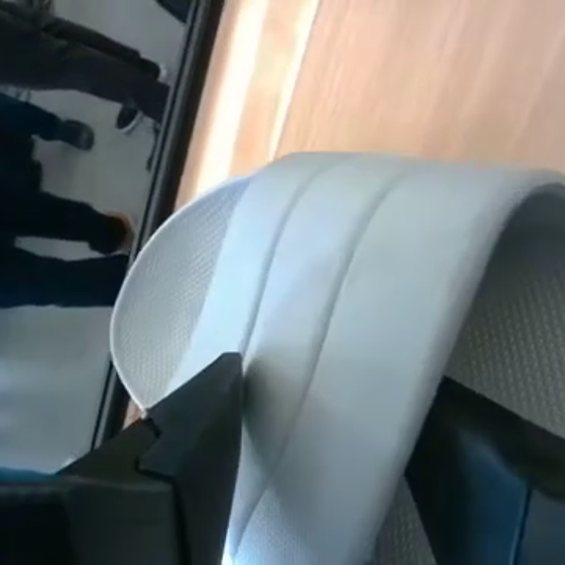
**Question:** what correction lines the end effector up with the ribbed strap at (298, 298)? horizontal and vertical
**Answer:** Left by 0.5 centimetres / up by 2.0 centimetres.

